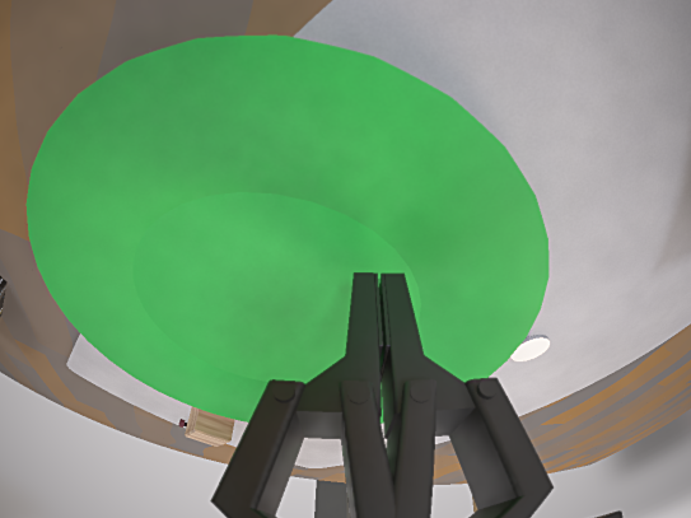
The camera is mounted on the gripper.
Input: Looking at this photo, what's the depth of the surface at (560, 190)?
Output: 8.9 centimeters
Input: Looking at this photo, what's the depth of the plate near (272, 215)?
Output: 9.3 centimeters
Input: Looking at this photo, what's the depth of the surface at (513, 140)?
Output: 8.0 centimeters
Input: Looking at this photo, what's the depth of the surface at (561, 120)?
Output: 7.4 centimeters
